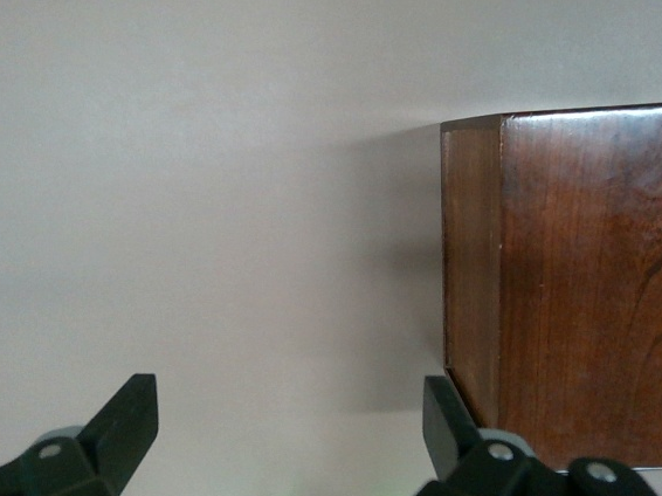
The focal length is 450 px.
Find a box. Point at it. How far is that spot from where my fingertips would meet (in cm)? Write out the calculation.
Where the fingertips would meet: at (289, 399), depth ≈ 16.4 cm
Box: at (583, 281), depth ≈ 40.2 cm
Forward = object depth − fingertip depth = 40.2 − 16.4 = 23.8 cm
Right of the fingertips ≈ 24.7 cm
Down from the fingertips ≈ -1.5 cm
Straight-line distance = √(forward² + right² + down²) = √(23.8² + 24.7² + (-1.5)²) = 34.3 cm
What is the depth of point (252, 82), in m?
0.58
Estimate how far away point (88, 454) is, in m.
0.11
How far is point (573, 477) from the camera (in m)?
0.10
